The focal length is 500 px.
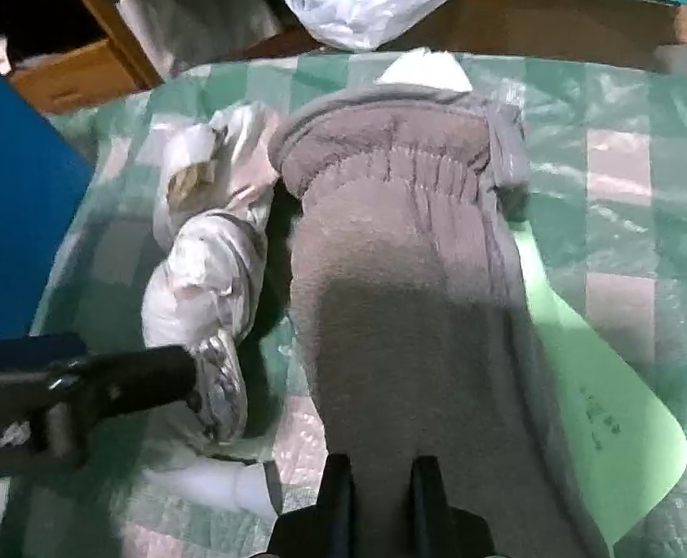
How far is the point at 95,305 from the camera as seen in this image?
9.02 inches

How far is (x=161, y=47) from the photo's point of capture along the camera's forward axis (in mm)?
679

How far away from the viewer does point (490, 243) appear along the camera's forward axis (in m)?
0.169

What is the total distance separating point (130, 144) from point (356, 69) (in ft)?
0.474

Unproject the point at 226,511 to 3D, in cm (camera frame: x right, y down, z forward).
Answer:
(-4.7, 8.8, 17.6)

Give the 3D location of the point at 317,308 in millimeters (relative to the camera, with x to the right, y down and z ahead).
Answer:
(-8, 9, 155)

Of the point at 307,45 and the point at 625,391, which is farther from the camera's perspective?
the point at 307,45

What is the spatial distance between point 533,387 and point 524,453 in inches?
0.93

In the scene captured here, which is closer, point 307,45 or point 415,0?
point 415,0

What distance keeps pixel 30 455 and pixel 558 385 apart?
0.574 feet

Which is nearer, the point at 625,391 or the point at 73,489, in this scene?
the point at 625,391

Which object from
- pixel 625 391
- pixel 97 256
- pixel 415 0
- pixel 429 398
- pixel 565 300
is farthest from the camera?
pixel 415 0

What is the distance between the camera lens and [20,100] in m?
0.231

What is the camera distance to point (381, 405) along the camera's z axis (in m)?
0.137

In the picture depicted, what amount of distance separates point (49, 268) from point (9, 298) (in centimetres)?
3.6

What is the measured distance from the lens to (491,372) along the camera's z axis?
0.495 ft

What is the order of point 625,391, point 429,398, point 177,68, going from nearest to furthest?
point 429,398
point 625,391
point 177,68

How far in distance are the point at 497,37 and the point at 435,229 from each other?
14.00 inches

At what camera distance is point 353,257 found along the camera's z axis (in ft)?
0.513

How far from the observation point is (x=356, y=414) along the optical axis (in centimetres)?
13.7

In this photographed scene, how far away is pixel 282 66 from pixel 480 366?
199 millimetres

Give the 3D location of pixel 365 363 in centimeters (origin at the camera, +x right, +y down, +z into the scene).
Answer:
(0.6, 2.4, 14.4)

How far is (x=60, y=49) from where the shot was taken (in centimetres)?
82.9
